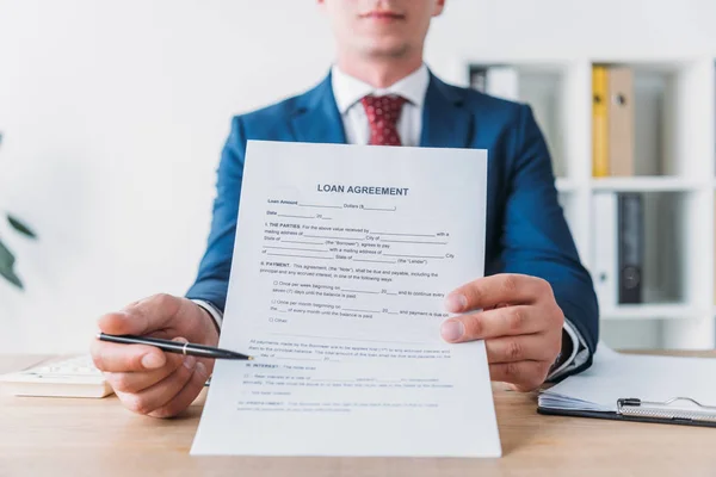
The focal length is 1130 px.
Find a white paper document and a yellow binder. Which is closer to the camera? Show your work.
White paper document: at (353, 305), depth ≈ 121.1 cm
Yellow binder: at (600, 122), depth ≈ 267.9 cm
Depths: 121.1 < 267.9
Answer: white paper document
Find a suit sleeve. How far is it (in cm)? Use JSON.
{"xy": [545, 234], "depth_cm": 168.6}
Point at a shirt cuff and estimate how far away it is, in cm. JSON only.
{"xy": [575, 352], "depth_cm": 142.0}
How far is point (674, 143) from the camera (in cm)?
282.5
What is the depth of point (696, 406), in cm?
124.9
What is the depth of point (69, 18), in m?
2.957
